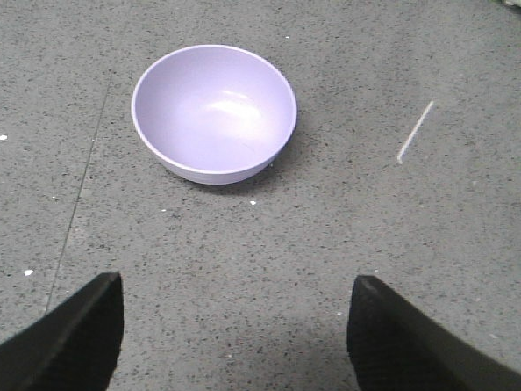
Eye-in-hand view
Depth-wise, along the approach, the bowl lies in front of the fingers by 30.3 cm.
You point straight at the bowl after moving 2.0 cm left and 0.2 cm up.
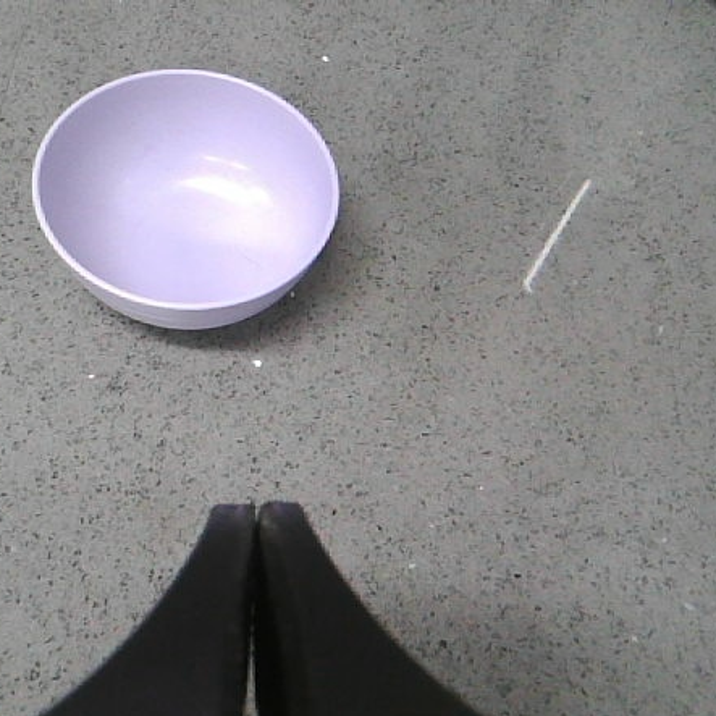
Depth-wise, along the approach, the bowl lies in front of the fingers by 30.2 cm.
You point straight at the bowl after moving 3.3 cm left and 1.0 cm up.
